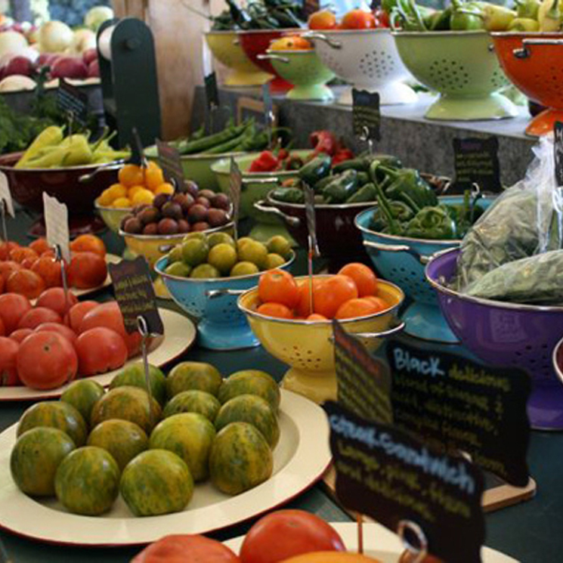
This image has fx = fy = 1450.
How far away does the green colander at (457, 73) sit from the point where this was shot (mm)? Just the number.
2394
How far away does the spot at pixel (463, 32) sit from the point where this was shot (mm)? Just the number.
2316
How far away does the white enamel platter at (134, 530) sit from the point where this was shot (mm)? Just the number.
1508
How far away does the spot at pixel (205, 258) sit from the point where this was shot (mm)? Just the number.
2116
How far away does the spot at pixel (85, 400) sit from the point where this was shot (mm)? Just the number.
1712
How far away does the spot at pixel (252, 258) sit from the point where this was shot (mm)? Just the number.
2116
